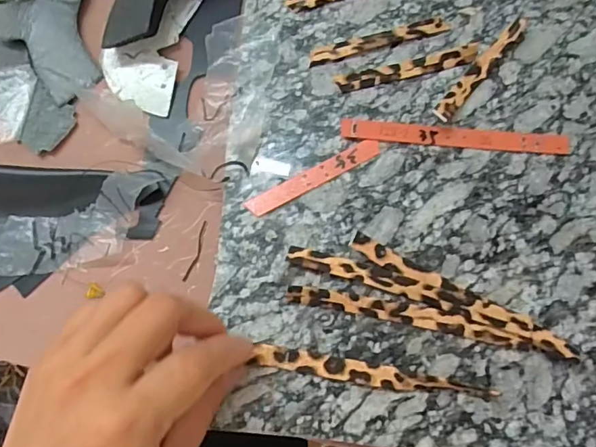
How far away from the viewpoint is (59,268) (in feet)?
0.96

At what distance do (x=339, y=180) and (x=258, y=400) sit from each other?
129 millimetres

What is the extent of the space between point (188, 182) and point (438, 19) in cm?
18.8

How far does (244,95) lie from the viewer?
30.2 centimetres

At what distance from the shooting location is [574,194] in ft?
0.93

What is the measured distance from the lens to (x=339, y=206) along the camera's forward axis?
0.933 feet

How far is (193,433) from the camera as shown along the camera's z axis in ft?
0.72

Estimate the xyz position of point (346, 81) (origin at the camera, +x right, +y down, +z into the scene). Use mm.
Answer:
(30, -87, 302)

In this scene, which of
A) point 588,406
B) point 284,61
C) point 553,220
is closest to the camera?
point 588,406

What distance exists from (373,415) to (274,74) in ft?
0.67

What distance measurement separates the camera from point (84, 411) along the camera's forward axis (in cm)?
18.3

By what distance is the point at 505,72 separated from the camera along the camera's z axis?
0.30 meters

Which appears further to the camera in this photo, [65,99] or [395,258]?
[65,99]

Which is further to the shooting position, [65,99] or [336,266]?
[65,99]

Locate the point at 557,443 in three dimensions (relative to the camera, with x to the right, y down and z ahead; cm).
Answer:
(13.0, 11.0, 25.0)

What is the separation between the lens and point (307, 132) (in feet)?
0.97

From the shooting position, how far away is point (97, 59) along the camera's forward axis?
1.072 ft

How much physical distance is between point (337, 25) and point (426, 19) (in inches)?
2.20

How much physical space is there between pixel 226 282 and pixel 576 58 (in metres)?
0.25

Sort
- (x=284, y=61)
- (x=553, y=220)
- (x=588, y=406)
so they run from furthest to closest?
(x=284, y=61) > (x=553, y=220) > (x=588, y=406)

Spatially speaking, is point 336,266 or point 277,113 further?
point 277,113

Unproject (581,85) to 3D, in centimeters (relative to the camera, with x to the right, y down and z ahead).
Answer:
(17.2, -8.4, 30.0)

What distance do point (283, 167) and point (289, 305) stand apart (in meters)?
0.08
